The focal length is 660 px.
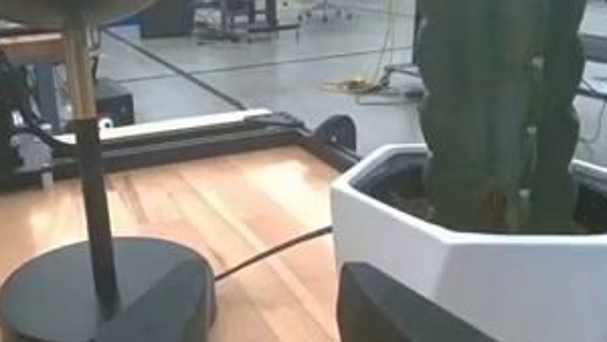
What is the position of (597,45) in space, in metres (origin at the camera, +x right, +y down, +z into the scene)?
(1.441, -0.617, 3.490)

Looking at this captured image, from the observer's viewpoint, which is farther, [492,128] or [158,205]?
[158,205]

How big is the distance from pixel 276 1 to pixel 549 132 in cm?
508.8

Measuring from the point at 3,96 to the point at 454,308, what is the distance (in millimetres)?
560

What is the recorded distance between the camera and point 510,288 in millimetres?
263

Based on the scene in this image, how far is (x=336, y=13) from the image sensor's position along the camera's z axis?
5455mm

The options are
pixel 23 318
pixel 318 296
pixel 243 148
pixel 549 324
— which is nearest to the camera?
pixel 549 324

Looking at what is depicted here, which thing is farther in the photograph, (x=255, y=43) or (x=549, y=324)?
(x=255, y=43)

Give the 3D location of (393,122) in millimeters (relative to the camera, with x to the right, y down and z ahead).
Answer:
(475, -261, 3689)

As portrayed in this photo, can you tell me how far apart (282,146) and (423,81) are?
1.837ft

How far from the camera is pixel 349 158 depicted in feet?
2.507

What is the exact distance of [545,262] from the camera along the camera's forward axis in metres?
0.259

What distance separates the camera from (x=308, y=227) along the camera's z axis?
0.614 meters

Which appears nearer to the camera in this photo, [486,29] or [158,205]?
[486,29]

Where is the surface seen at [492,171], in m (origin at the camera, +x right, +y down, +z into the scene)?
(0.080, 0.000, 0.294)

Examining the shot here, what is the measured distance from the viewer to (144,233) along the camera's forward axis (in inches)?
23.43

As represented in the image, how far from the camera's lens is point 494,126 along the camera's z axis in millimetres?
289

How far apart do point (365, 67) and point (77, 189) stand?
3876 millimetres

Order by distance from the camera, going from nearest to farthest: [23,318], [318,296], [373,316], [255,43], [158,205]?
[373,316] < [23,318] < [318,296] < [158,205] < [255,43]

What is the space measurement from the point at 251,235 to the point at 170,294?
50.9cm

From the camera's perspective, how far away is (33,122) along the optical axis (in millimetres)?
698

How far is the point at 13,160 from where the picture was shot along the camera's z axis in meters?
0.698

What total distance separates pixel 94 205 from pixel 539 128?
274 millimetres
